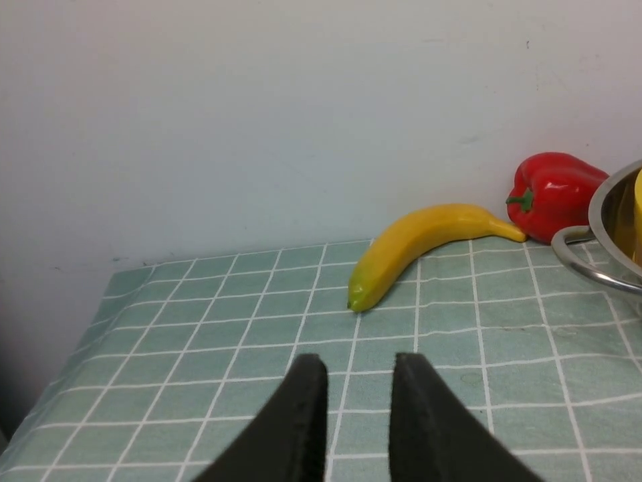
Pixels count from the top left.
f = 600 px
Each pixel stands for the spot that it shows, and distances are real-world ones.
Question: what is distance between the point at (x=552, y=255) and the point at (x=422, y=306)
Answer: 5 inches

Question: Say how far the point at (x=521, y=273) is from the point at (x=49, y=82).
Answer: 17 inches

Question: So how far away from us is the point at (x=422, y=306) in this picture?
Answer: 19 inches

Question: Quick one: depth of the point at (x=309, y=129)?
Answer: 22 inches

Question: Tell me the distance from the viewpoint to the point at (x=49, y=82).
Answer: 21 inches

